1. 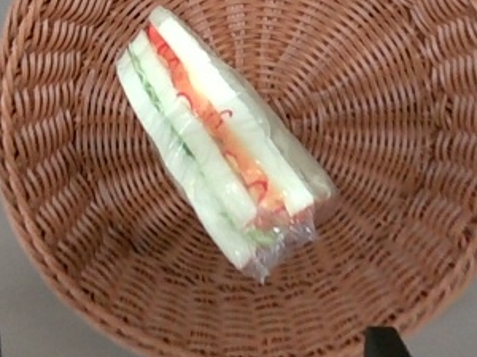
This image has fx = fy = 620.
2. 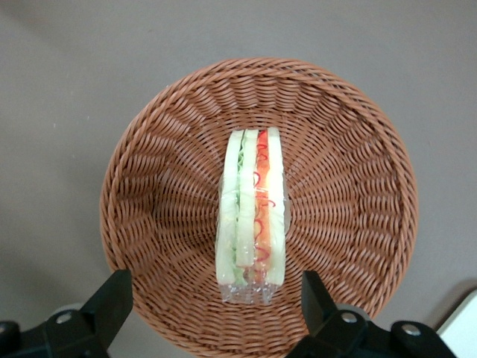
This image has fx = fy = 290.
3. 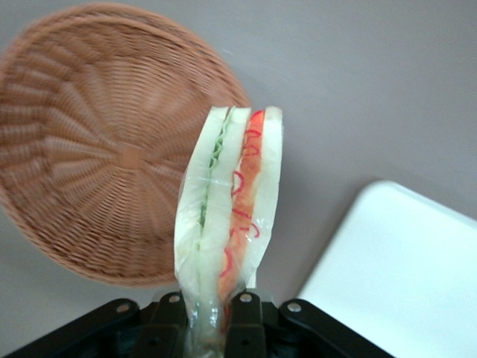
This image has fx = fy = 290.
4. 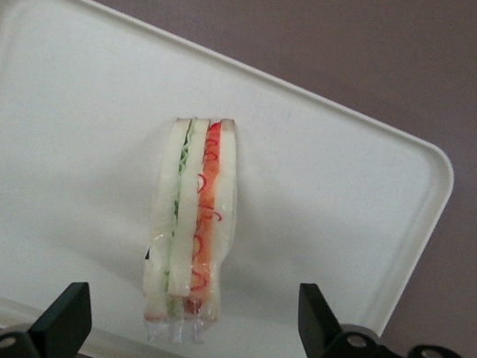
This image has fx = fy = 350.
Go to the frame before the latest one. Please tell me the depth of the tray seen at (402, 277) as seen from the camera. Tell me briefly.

Roughly 14.7 inches from the viewpoint.

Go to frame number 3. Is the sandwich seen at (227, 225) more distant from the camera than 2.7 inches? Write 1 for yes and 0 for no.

1

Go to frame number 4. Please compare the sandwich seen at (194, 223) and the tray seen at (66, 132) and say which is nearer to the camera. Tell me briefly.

Pretty sure it's the sandwich.

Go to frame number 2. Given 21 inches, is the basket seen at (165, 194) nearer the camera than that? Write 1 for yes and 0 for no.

1

